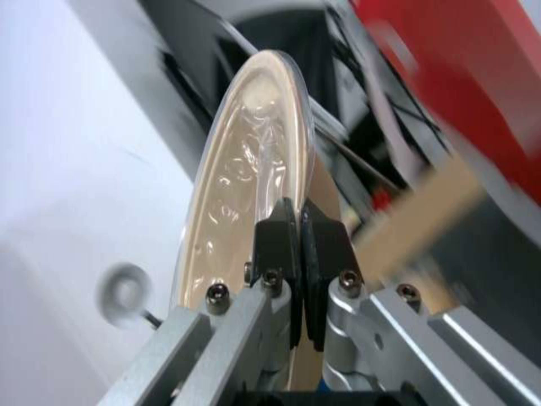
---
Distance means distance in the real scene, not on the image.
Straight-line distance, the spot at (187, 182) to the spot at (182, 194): 3.6 centimetres.
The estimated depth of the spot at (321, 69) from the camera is 130.3 centimetres.
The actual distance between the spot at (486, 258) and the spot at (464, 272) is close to 3.5 centimetres.
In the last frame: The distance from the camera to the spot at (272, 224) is 11.6 centimetres.
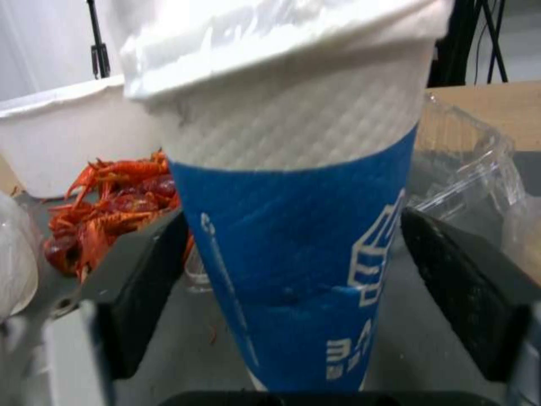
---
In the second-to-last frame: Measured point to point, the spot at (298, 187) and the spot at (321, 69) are 128.8 centimetres apart.
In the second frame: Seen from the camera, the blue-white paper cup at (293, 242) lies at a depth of 7.2 centimetres.
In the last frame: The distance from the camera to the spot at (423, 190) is 22.8 centimetres.
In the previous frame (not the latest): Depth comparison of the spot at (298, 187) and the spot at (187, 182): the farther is the spot at (187, 182).
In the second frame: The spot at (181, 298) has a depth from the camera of 19.3 centimetres.
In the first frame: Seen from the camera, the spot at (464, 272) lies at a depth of 42.8 centimetres.
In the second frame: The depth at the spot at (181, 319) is 17.9 centimetres.
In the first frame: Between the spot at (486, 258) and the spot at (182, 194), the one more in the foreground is the spot at (486, 258).
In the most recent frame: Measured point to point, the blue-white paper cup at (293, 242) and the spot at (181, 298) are 14.6 centimetres apart.
